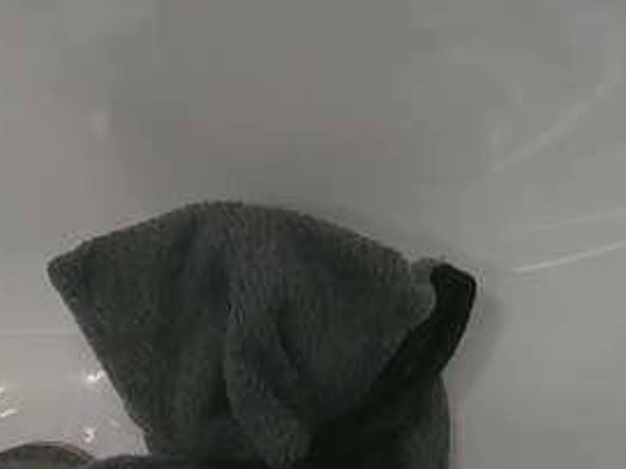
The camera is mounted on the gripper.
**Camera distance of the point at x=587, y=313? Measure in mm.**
Somewhere near 242 millimeters.

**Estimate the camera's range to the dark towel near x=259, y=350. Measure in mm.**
I'd estimate 187 millimeters.

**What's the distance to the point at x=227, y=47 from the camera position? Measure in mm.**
The point at x=227, y=47 sits about 215 millimeters away.

